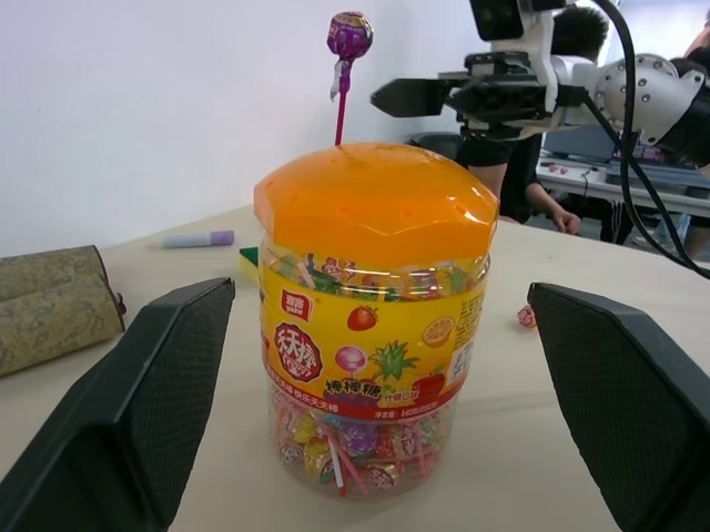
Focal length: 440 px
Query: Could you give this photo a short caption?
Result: Robot grippers around a candy jar
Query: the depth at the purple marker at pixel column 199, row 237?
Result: Around 23.0 in.
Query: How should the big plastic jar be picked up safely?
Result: Grip it firmly around its clear sides and keep it upright, without pulling on the lid.
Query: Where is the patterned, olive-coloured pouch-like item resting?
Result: On the table
